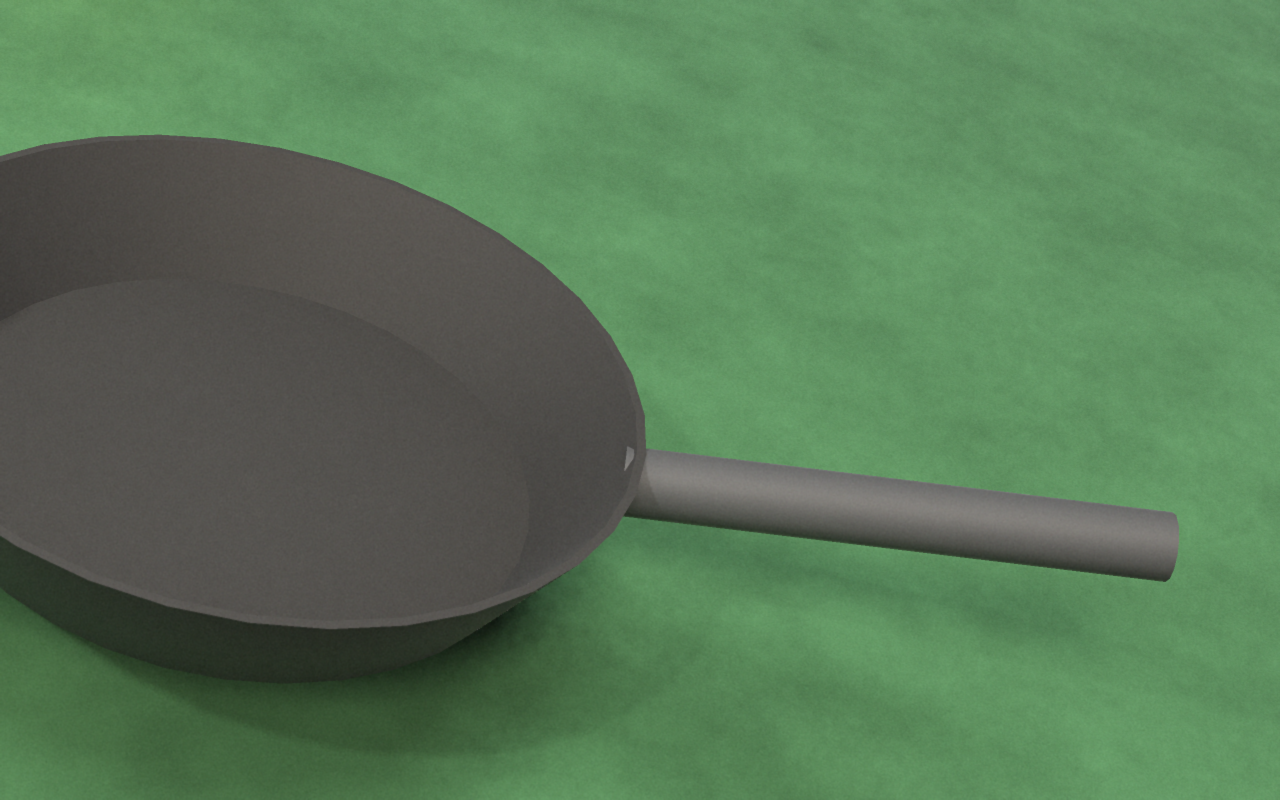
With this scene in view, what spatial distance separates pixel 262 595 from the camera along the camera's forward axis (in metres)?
0.596

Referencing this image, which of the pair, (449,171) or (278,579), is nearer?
(278,579)

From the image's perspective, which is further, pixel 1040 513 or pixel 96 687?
pixel 1040 513

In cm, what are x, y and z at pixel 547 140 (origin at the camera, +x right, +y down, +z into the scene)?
(-3.9, -11.0, 87.3)

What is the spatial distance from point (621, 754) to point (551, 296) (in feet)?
0.574

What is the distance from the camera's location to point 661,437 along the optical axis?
0.724 m

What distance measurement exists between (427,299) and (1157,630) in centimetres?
28.0

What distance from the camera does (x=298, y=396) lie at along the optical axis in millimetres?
676

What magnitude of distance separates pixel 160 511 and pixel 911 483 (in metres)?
0.229

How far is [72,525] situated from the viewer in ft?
1.956

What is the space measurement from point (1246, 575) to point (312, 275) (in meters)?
0.360

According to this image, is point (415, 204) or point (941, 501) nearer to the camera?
point (941, 501)

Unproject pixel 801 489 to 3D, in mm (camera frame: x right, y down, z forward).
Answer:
(50, 28, 632)

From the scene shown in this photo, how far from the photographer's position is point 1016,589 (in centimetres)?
71.4

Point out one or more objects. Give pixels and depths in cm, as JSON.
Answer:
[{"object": "pan", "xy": [360, 423], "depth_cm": 67.4}]

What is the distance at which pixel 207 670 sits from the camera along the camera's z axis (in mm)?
565

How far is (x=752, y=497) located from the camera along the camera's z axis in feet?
2.071

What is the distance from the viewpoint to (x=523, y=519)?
2.162ft
